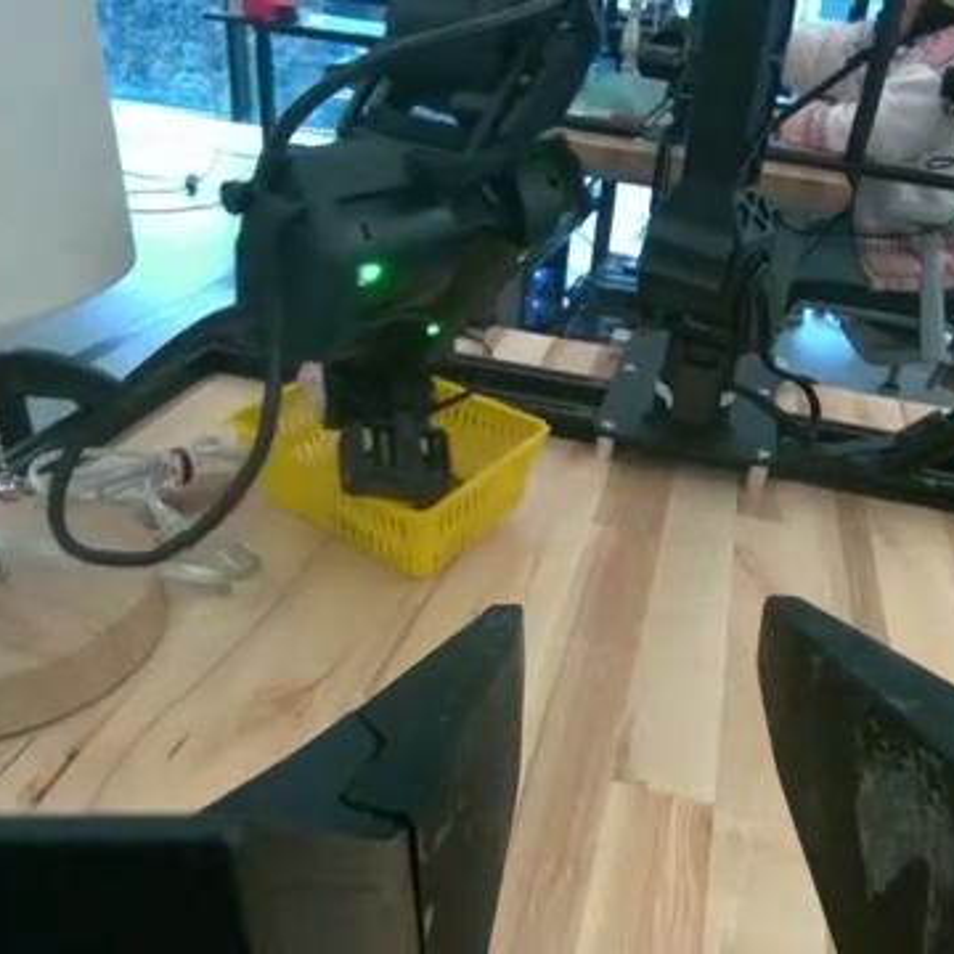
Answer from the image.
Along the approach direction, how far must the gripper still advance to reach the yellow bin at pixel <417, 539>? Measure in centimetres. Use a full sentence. To be level with the yellow bin at pixel <417, 539>, the gripper must still advance 31.9 cm.
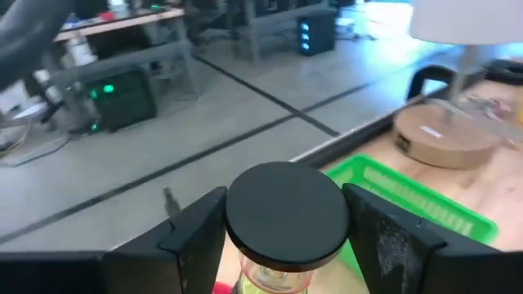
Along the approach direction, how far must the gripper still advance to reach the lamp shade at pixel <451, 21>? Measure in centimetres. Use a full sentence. To be level with the lamp shade at pixel <451, 21>, the gripper must still advance 22.2 cm.
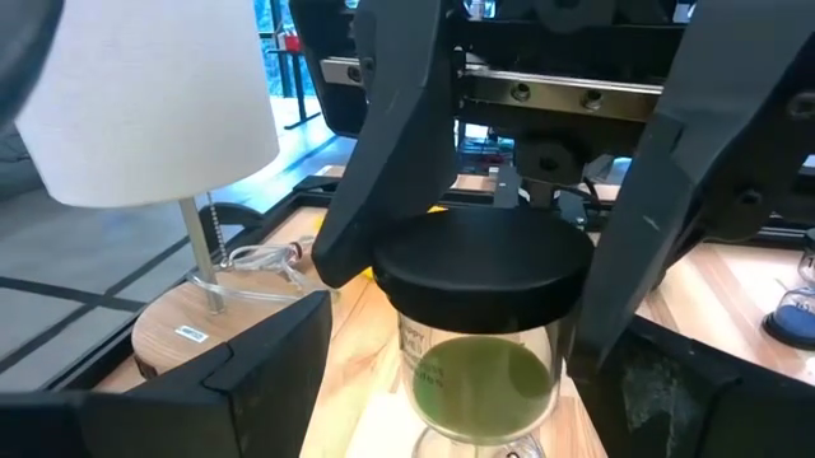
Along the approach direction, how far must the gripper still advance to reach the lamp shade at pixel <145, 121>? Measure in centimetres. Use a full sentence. To be level with the lamp shade at pixel <145, 121>, the gripper must still advance 15.1 cm.
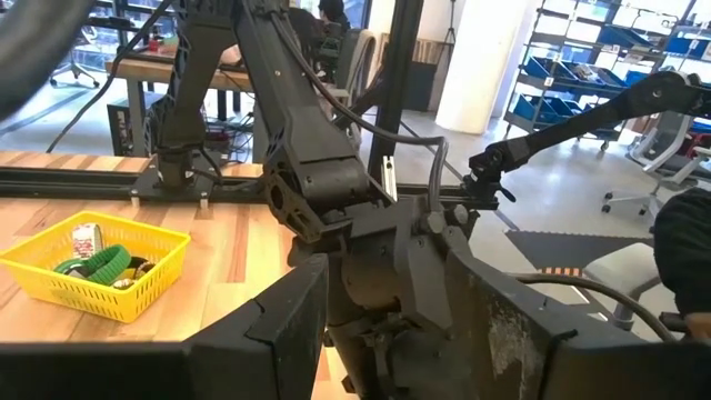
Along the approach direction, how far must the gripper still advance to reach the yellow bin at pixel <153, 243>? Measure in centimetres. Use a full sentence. To be level with the yellow bin at pixel <153, 243>, the gripper must still advance 32.0 cm.
